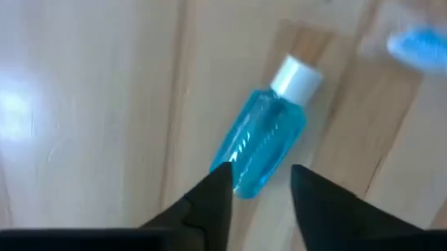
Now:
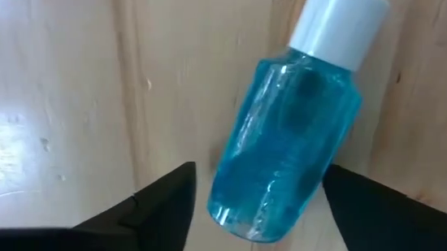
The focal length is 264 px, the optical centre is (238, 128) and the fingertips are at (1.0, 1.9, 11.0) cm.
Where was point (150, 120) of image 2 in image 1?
[184, 113]
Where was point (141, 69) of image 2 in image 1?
[185, 83]
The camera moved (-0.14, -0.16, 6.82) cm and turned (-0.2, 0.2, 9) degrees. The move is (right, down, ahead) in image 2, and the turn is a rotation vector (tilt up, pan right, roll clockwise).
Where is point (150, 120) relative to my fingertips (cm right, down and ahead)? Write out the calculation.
Same point in image 1: (184, 113)
Lens distortion: small
With the camera's turn undone = (184, 113) rotated by (0.2, -0.2, -9) degrees = (181, 121)
Parallax in x = 181 - 150 = 31 px
Pixels from centre = 181 - 238 = -57 px
Depth = (focal length * move right - pixels from centre * move ahead) / parallax = (264 * (-0.14) - (-57) * 6.82) / 31 = (-36.96 - (-388.74)) / 31 = 351.78 / 31 = 11.3 cm
Right of the camera = (x - centre x) * depth / focal length = (150 - 238) * 11.3 / 264 = -3.8 cm
Down from the camera = (y - centre y) * depth / focal length = (120 - 128) * 11.3 / 264 = -0.3 cm
From the fingertips = (right, down, depth) - fingertips = (-3.8, -0.3, 11.3) - (1.0, 1.9, 11.0) = (-4.8, -2.2, 0.3) cm
Is that point where the fingertips would close? no
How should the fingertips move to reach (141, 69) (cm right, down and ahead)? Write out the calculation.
Same point in image 1: (185, 83)
Lens distortion: small
With the camera's turn undone = (185, 83) rotated by (0.2, -0.2, -9) degrees = (178, 91)
Parallax in x = 178 - 141 = 37 px
Pixels from centre = 178 - 238 = -60 px
Depth = (focal length * move right - pixels from centre * move ahead) / parallax = (264 * (-0.14) - (-60) * 6.82) / 37 = (-36.96 - (-409.2)) / 37 = 372.24 / 37 = 10.1 cm
Right of the camera = (x - centre x) * depth / focal length = (141 - 238) * 10.1 / 264 = -3.7 cm
Down from the camera = (y - centre y) * depth / focal length = (69 - 128) * 10.1 / 264 = -2.3 cm
From the fingertips = (right, down, depth) - fingertips = (-3.7, -2.3, 10.1) - (1.0, 1.9, 11.0) = (-4.7, -4.2, -0.9) cm
Is that point where the fingertips would close? no
